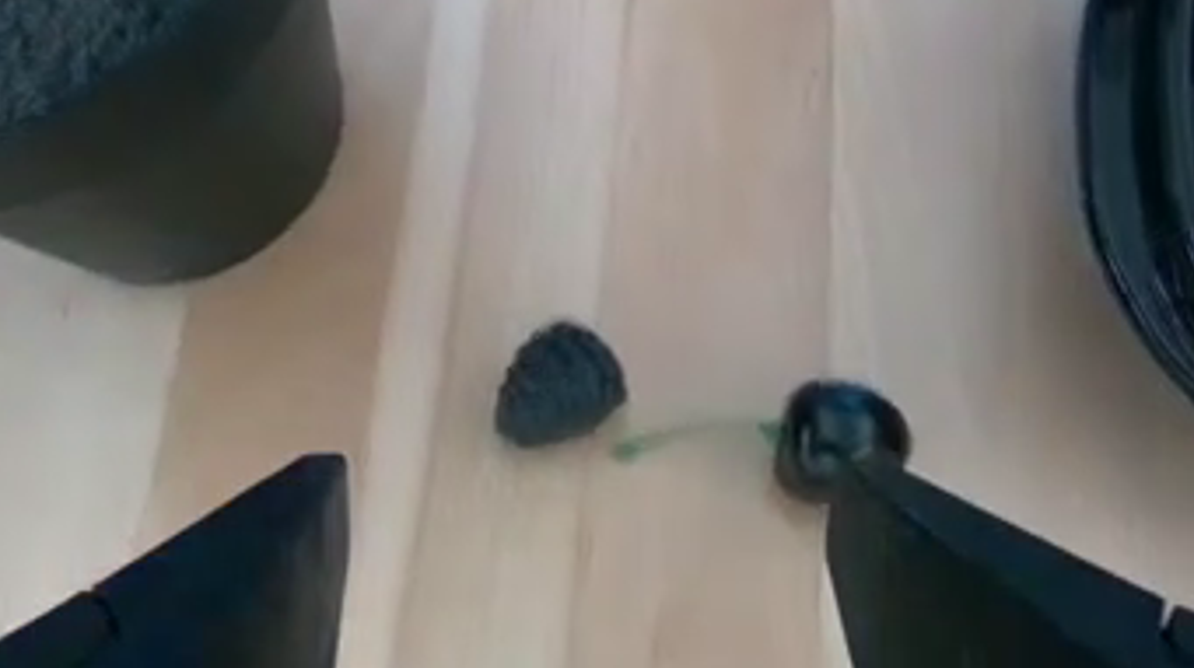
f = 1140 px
[request] To pick up the dark berry at (565, 396), how wide is it across?
[reply] about 2.7 cm
[request] From this vantage point, how far off is the dark round cherry at (845, 431)?
[reply] about 20.7 cm
